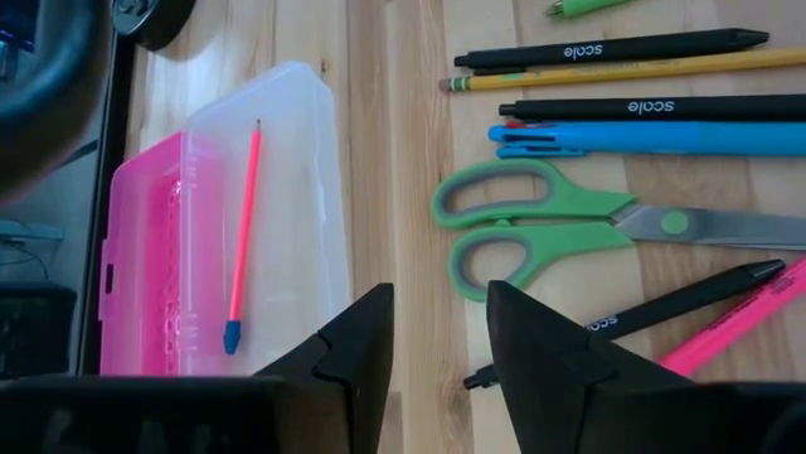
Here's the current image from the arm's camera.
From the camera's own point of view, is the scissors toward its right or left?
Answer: Right
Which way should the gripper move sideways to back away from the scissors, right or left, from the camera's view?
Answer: Left
